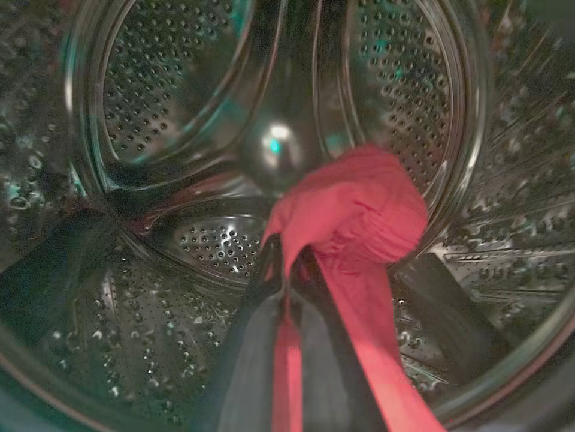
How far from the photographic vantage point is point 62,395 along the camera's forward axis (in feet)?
0.604

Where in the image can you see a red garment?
(357, 204)

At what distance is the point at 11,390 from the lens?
156 mm

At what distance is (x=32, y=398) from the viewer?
0.166 m

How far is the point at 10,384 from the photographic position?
0.157m
